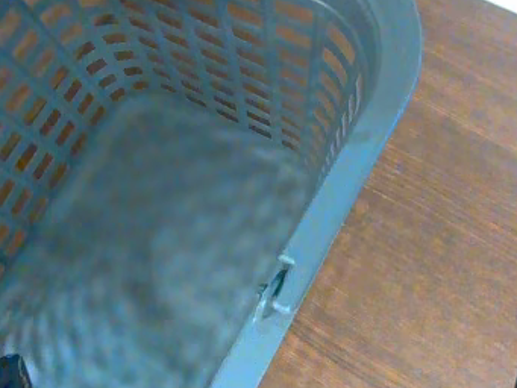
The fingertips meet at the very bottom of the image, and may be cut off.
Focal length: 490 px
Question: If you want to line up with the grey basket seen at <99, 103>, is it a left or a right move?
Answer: left

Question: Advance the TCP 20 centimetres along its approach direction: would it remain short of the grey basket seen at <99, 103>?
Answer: yes

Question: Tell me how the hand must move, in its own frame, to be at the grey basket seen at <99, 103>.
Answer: 17.5 centimetres to the left, 4.9 centimetres down, 40.3 centimetres forward

